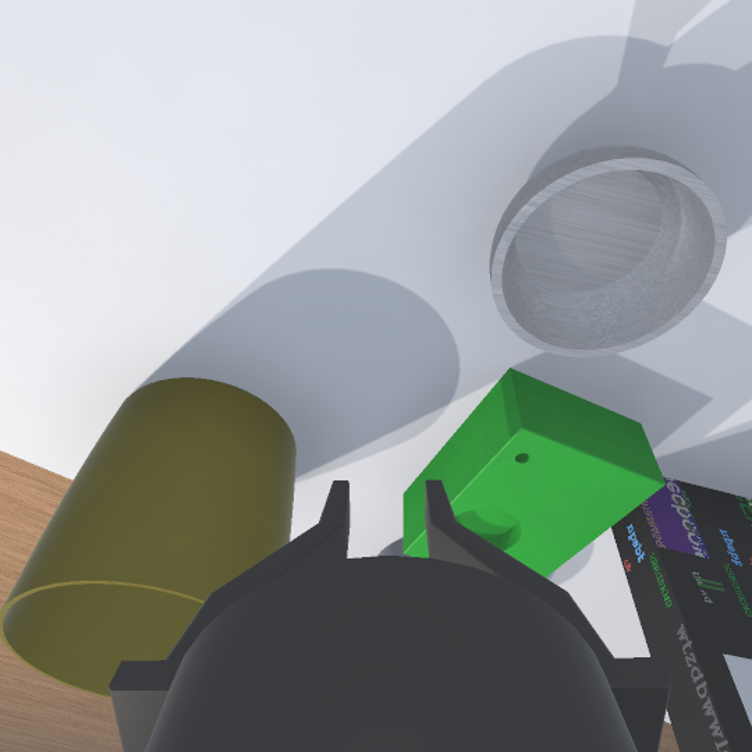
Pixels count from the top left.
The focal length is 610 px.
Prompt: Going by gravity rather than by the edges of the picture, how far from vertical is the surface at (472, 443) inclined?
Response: 0°

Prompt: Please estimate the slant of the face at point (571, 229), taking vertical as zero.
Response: 90°

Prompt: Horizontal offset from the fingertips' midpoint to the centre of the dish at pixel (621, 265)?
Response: 0.08 metres

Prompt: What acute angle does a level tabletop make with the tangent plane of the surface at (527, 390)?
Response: 90°

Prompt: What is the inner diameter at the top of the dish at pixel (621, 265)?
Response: 0.07 metres

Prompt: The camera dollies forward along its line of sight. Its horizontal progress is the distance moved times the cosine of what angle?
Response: 49°

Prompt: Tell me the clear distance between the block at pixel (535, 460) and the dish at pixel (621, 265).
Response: 0.03 metres

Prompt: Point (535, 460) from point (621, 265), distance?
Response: 0.08 metres

